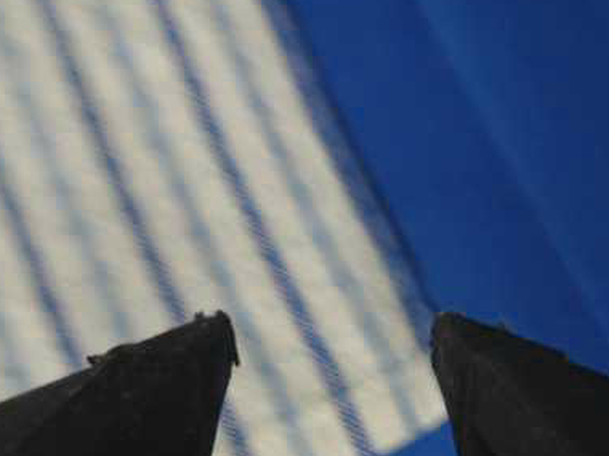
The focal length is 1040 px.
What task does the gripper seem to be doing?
It seems to be handling cloth, perhaps to pick up or fold it, though the exact step isn't clear.
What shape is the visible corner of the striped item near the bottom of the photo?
It is a roughly square corner, slightly rounded at the tip.
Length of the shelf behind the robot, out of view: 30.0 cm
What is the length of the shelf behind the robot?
30.0 cm
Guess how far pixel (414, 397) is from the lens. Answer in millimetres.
about 260 mm
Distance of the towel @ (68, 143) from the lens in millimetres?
about 274 mm
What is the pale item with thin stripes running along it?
It is a piece of striped cloth that looks like a towel.
